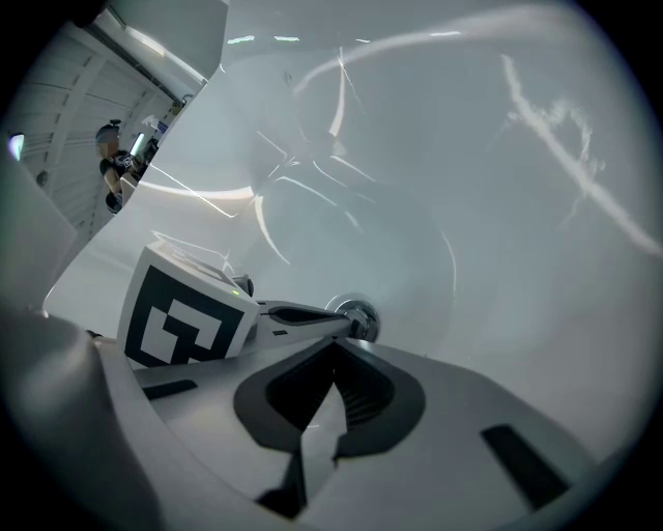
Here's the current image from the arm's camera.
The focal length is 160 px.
Query: What depth does the camera see the spot at (474,254) at (centimetres)? Digits only.
Result: 11.5
Query: What distance separates the spot at (219,174) from the camera (centimetres)? Digits only.
Result: 56.1
Query: i need the depth for the spot at (247,158)
I need it in centimetres. Digits only.
Result: 53.2
